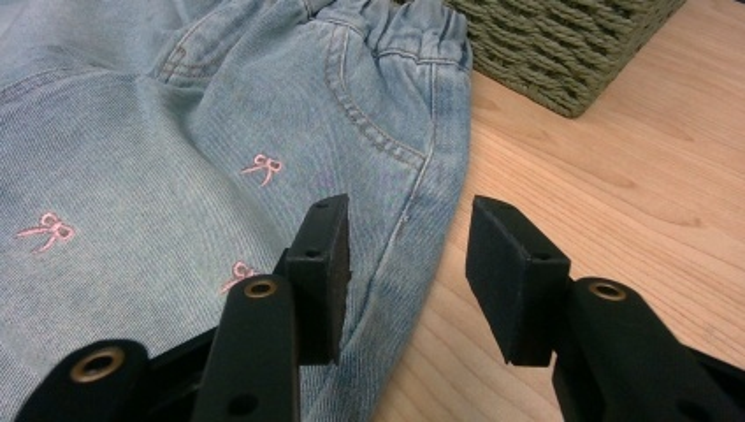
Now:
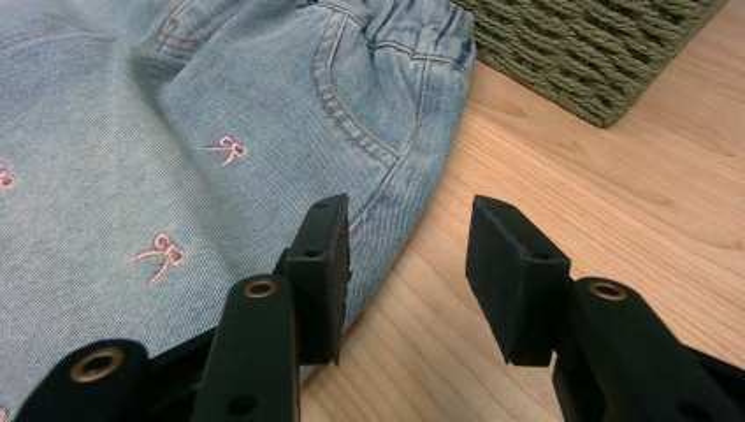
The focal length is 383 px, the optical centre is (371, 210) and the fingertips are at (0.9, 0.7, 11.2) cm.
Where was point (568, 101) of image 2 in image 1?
[538, 94]
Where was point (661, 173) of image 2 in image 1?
[626, 158]
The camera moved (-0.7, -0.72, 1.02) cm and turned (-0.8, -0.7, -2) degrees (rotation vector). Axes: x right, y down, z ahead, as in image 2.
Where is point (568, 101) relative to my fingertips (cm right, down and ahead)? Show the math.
In image 1: (538, 94)
Lens distortion: small
With the camera's turn undone = (538, 94) rotated by (0.8, 0.7, 2) degrees = (548, 94)
Shift in x = 548 - 568 = -20 px
Pixels from centre = 548 - 371 = 177 px
Depth = (focal length * move right - pixels from centre * move ahead) / shift = (383 * (-0.7) - 177 * 1.02) / (-20) = (-268.1 - 180.54) / (-20) = -448.64 / (-20) = 22.4 cm
Right of the camera = (x - centre x) * depth / focal length = (568 - 371) * 22.4 / 383 = 11.5 cm
Down from the camera = (y - centre y) * depth / focal length = (101 - 210) * 22.4 / 383 = -6.4 cm
From the fingertips = (right, down, depth) - fingertips = (11.5, -6.4, 22.4) - (0.9, 0.7, 11.2) = (10.6, -7.1, 11.2) cm
Between the fingers? no
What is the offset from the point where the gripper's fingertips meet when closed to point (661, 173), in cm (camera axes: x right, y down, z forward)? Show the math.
In image 1: (626, 158)
Lens distortion: small
With the camera's turn undone = (626, 158) rotated by (0.8, 0.7, 2) degrees = (635, 161)
Shift in x = 635 - 661 = -26 px
Pixels from centre = 635 - 371 = 264 px
Depth = (focal length * move right - pixels from centre * move ahead) / shift = (383 * (-0.7) - 264 * 1.02) / (-26) = (-268.1 - 269.28) / (-26) = -537.38 / (-26) = 20.7 cm
Right of the camera = (x - centre x) * depth / focal length = (661 - 371) * 20.7 / 383 = 15.7 cm
Down from the camera = (y - centre y) * depth / focal length = (173 - 210) * 20.7 / 383 = -2.0 cm
From the fingertips = (right, down, depth) - fingertips = (15.7, -2.0, 20.7) - (0.9, 0.7, 11.2) = (14.8, -2.7, 9.5) cm
Between the fingers? no
